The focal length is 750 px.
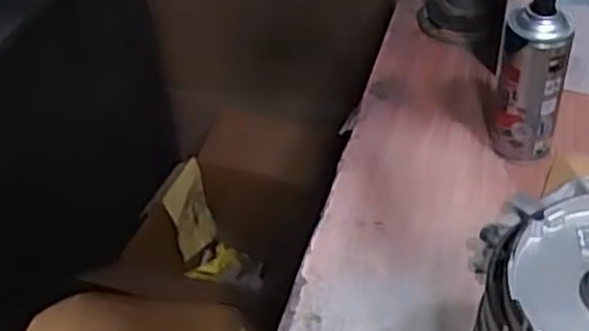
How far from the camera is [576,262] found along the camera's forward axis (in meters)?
0.425

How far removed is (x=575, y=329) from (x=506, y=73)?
0.329 m

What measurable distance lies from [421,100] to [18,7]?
0.493 m

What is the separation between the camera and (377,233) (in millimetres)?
684

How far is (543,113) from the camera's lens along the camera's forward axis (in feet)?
2.235

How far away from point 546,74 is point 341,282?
260 mm

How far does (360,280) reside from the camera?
2.135 ft

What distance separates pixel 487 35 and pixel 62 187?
0.522 meters

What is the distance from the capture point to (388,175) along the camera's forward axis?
2.409ft

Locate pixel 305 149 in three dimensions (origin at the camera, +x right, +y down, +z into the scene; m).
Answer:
(0.021, -0.027, 1.252)

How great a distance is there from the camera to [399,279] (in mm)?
647

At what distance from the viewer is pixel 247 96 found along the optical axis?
4.403ft

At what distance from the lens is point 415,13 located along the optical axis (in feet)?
2.980

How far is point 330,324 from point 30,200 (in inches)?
16.83

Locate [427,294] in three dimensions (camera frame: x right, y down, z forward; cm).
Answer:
(11.4, 10.9, 63.0)

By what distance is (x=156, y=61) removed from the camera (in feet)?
3.861

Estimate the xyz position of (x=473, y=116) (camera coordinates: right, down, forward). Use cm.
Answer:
(19.2, -5.2, 78.1)
